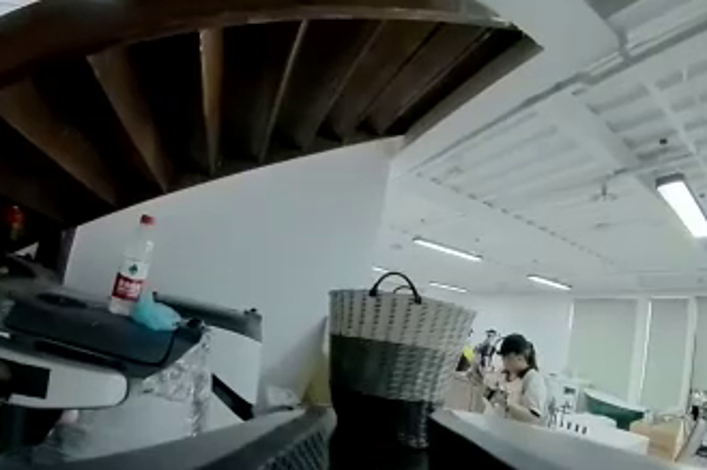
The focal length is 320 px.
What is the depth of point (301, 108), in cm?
152.0
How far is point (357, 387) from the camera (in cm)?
85.8
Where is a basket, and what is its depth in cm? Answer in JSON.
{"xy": [396, 342], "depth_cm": 85.1}
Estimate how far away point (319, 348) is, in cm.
201.6
